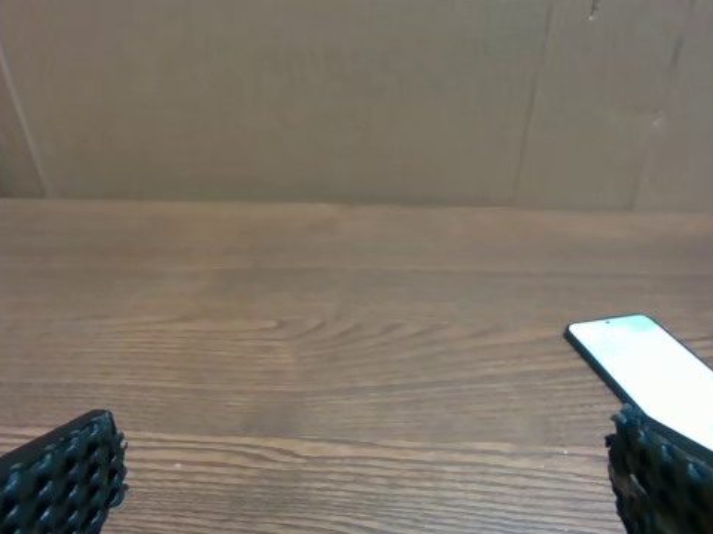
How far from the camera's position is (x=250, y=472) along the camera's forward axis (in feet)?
0.92

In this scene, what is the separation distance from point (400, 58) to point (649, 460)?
1.753ft

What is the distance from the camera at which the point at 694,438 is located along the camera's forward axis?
289 millimetres

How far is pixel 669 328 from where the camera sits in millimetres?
394

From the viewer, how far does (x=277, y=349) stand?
37.3 cm

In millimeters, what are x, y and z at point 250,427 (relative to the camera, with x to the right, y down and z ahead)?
(-68, 103, 307)

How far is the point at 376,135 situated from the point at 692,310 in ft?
1.24

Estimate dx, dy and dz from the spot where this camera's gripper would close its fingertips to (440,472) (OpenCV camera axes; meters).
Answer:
(0.050, 0.085, 0.184)

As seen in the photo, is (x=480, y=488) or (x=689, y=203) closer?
(x=480, y=488)

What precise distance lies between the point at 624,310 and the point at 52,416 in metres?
0.45

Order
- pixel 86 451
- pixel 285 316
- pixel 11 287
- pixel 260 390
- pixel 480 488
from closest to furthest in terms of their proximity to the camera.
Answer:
pixel 86 451, pixel 480 488, pixel 260 390, pixel 285 316, pixel 11 287

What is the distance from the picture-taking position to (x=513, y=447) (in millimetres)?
294

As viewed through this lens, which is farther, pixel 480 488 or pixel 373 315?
pixel 373 315

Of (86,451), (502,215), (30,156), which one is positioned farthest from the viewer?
(30,156)

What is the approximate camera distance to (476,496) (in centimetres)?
26.6

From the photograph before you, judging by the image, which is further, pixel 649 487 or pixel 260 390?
pixel 260 390

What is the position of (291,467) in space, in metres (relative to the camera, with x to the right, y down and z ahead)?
(-0.038, 0.118, 0.282)

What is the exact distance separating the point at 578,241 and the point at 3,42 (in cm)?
72.3

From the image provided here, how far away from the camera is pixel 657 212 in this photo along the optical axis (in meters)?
0.60

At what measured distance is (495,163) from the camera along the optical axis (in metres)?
0.59

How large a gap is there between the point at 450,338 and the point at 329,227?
230mm

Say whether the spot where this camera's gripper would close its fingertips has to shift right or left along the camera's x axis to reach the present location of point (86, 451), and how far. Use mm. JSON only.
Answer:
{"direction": "left", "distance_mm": 45}

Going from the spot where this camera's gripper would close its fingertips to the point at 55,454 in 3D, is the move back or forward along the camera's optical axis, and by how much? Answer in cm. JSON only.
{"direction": "back", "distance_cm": 2.1}

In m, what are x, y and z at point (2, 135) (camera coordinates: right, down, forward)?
(-0.485, -0.180, 0.652)

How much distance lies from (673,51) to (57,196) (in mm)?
803

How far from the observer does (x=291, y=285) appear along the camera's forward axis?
0.45m

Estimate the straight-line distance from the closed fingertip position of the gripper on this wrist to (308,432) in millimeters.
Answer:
223
